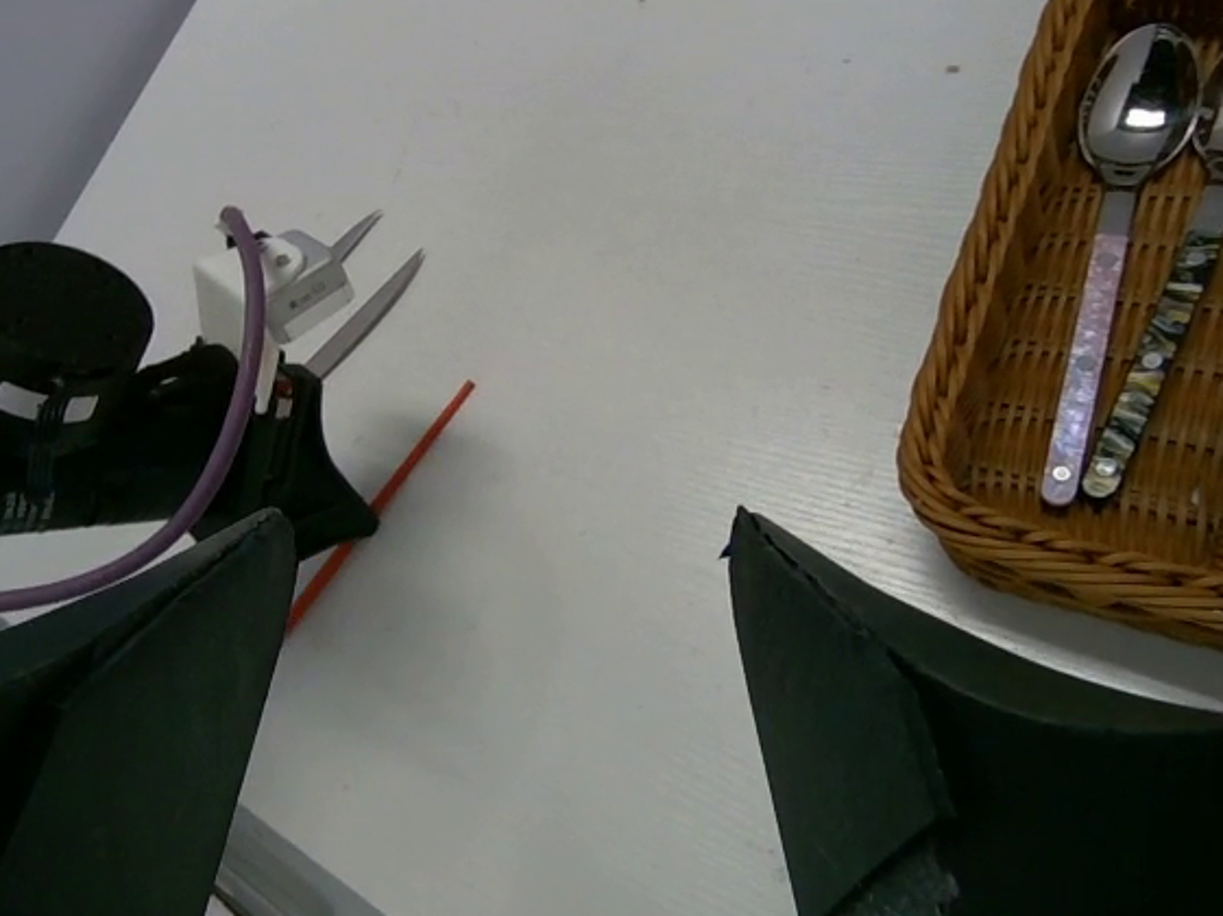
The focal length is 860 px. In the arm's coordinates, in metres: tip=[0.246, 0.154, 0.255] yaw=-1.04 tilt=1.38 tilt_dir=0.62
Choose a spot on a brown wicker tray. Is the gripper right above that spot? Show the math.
Brown wicker tray: pixel (1149, 561)
Spot straight below the gripper: (796, 722)
Error right in the picture ≈ 0.125 m
Error up in the picture ≈ 0.031 m
Picture right, in the arm's axes = (cos(yaw), sin(yaw)) = (cos(-1.04), sin(-1.04)) = (0.506, -0.862)
Picture up, in the arm's axes = (-sin(yaw), cos(yaw)) = (0.862, 0.506)
Move = error right × picture right + error up × picture up = 0.125 × (0.506, -0.862) + 0.031 × (0.862, 0.506) = (0.090, -0.092) m
Goal = tip + move = (0.246, 0.154) + (0.090, -0.092) = (0.336, 0.062) m
Distance to move = √(0.090² + (-0.092)²) = 0.129 m
Lined up (within 0.02 m)? 0.129 ≥ 0.02, so no
